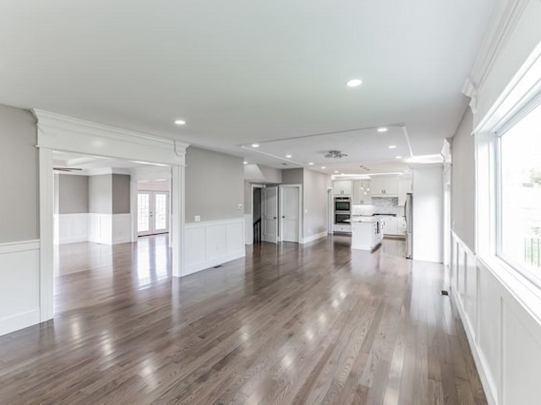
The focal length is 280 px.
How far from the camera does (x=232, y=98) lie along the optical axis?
2.88 metres

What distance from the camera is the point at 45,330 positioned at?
3041 mm

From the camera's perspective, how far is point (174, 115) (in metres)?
3.45

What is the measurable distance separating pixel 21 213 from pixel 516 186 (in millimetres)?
4721

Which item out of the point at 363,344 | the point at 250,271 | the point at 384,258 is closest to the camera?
the point at 363,344

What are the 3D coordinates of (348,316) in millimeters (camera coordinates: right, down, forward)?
(961, 1415, 3522)

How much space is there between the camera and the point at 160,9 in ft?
5.02

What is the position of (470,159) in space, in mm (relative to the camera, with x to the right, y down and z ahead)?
(2037, -444, 2942)

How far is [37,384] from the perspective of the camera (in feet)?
7.02

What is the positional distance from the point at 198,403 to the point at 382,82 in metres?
2.96

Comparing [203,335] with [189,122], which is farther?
[189,122]

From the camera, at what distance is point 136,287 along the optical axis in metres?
4.57

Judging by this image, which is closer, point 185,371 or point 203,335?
point 185,371

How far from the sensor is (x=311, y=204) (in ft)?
32.5

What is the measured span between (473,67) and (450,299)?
3285mm

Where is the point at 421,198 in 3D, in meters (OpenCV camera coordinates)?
(3.48, -0.10, 6.60)

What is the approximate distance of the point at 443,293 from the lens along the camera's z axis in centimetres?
442

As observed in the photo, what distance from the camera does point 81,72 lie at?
227cm

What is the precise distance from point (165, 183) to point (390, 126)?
10.5 metres

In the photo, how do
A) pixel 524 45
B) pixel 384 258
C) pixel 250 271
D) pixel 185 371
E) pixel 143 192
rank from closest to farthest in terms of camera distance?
1. pixel 524 45
2. pixel 185 371
3. pixel 250 271
4. pixel 384 258
5. pixel 143 192

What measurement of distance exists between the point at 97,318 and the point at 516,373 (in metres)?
3.92

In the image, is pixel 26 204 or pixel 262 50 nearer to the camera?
pixel 262 50

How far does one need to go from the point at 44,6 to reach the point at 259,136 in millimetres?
3267
